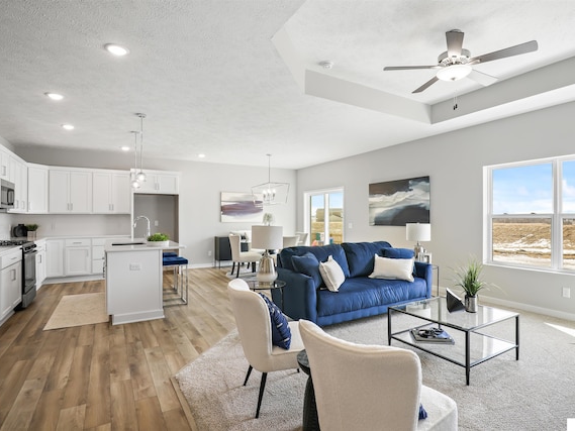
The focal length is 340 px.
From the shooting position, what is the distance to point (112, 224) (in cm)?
734

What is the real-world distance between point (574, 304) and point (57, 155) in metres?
8.92

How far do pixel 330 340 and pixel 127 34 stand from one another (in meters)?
2.69

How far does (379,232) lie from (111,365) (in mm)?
5210

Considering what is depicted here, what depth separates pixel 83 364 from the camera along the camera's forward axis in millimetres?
2928

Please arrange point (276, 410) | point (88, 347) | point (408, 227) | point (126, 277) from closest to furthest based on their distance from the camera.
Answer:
point (276, 410)
point (88, 347)
point (126, 277)
point (408, 227)

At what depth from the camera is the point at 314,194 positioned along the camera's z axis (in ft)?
29.9

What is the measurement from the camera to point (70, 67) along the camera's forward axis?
3.15 m

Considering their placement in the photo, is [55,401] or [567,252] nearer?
[55,401]

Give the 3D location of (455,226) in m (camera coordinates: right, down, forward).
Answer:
(2.70, 0.18, 5.34)

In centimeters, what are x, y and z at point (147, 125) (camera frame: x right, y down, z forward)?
(-212, -136, 509)

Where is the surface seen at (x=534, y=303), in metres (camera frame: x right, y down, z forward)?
(3.27, 1.16, 4.39)

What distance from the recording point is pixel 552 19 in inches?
111

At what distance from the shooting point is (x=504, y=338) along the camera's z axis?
342cm

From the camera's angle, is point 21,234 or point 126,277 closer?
point 126,277

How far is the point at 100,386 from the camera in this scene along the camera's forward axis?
256 centimetres

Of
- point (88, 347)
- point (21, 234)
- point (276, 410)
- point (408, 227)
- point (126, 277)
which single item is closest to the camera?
point (276, 410)

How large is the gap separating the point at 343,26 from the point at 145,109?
2.73 m

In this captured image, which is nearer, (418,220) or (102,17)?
(102,17)

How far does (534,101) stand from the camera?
3.99 metres

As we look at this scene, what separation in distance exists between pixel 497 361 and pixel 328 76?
3.43 metres

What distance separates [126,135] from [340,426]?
5694 mm

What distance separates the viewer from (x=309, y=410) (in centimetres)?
176
